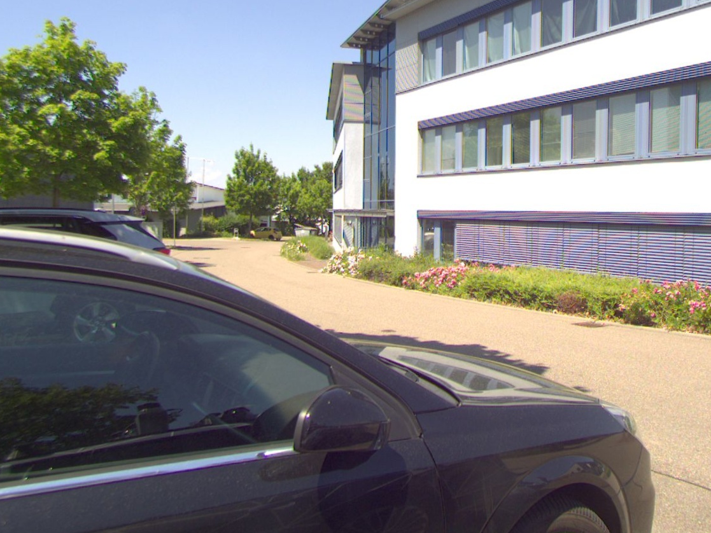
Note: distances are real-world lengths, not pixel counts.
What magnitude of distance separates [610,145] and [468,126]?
6.09 m

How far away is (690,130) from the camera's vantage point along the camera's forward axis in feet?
44.5

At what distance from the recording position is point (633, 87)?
14878mm

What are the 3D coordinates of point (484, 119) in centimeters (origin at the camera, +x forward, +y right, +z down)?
(2006, 425, -460)

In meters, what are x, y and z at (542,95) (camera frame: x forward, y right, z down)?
(17.37, 5.35, -4.71)

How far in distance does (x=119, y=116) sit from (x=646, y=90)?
18.1m

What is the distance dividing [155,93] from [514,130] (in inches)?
1071

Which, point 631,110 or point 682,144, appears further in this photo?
point 631,110

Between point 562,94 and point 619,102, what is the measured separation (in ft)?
5.38

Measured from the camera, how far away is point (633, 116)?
49.4 feet

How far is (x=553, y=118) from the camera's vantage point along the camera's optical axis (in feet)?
57.2

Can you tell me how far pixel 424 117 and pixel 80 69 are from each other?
12.5 m

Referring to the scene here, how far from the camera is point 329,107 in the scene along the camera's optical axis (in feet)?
153

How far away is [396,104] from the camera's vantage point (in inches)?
963

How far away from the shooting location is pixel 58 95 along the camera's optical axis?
24.3 metres

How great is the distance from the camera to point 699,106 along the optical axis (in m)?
13.4

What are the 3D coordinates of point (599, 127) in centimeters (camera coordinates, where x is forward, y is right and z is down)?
(1586, 641, -350)

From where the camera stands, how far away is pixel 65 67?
75.2 feet

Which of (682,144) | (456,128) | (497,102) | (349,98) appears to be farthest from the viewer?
(349,98)

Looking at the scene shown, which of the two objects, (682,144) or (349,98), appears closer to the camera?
(682,144)

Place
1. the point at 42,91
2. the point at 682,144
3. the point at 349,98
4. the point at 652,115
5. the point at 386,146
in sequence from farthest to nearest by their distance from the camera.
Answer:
the point at 349,98, the point at 386,146, the point at 42,91, the point at 652,115, the point at 682,144

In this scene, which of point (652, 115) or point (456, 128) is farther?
point (456, 128)

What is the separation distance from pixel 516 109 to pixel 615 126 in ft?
11.7
